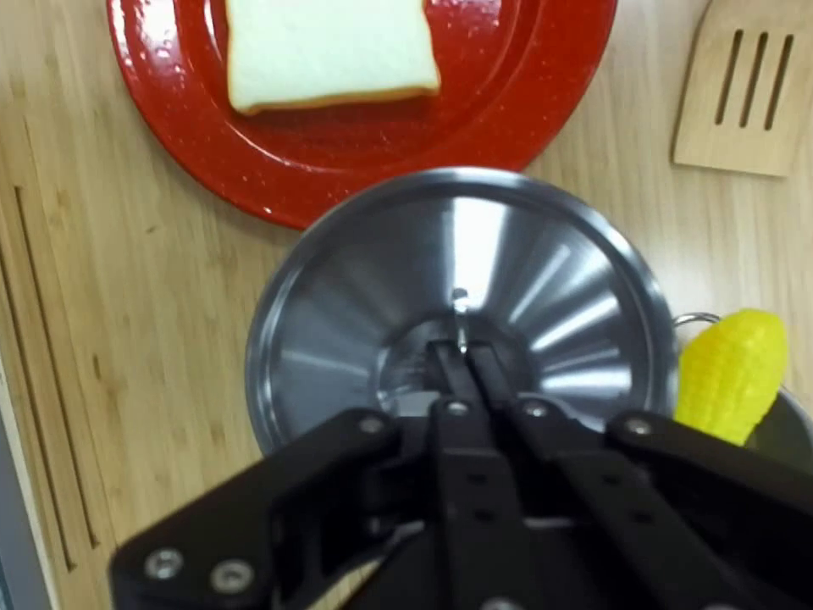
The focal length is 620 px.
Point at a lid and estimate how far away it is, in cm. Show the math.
Location: (344, 305)
Opposite edges: (254, 319), (659, 289)
Size in the image = sqrt((659 - 254)**2 + (319 - 289)**2) = 406 px
True size ~ 11.1 cm
Distance = focal length * true size / size in the image = 620 * 11.1 / 406 = 17.0 cm
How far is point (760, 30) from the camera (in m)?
0.309
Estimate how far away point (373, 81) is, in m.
0.315
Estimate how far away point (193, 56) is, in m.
0.337
